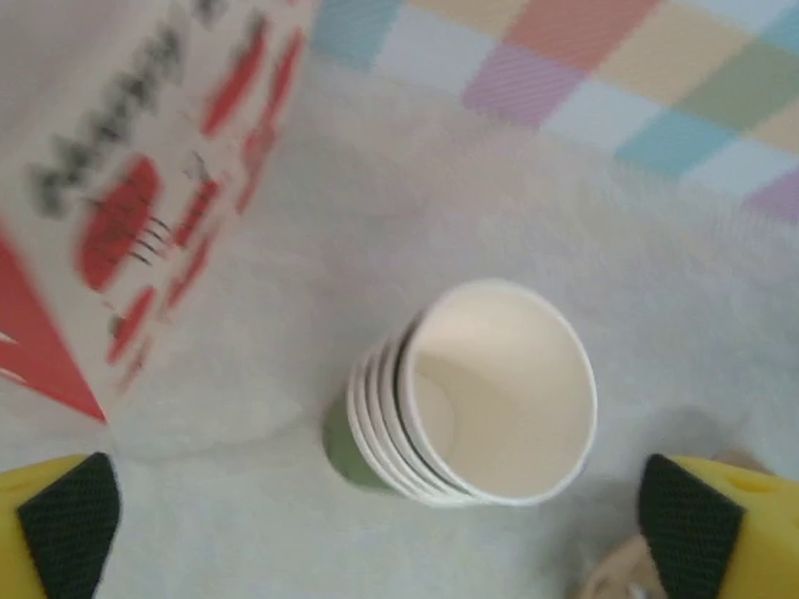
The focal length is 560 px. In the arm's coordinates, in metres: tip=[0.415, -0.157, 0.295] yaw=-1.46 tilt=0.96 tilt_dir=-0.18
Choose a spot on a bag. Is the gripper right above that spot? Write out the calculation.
Bag: at (139, 142)
Going straight down, the gripper lands at: (201, 526)
Error right in the picture ≈ -0.052 m
Error up in the picture ≈ 0.094 m
Picture right, in the arm's axes = (cos(yaw), sin(yaw)) = (cos(-1.46), sin(-1.46)) = (0.111, -0.994)
Picture up, in the arm's axes = (-sin(yaw), cos(yaw)) = (0.994, 0.111)
Move = error right · picture right + error up · picture up = -0.052 · (0.111, -0.994) + 0.094 · (0.994, 0.111) = (0.088, 0.062) m
New position = tip + move = (0.415, -0.157) + (0.088, 0.062) = (0.503, -0.095) m
Length of the move = √(0.088² + 0.062²) = 0.108 m
Lined up (within 0.02 m)? 0.108 ≥ 0.02, so no
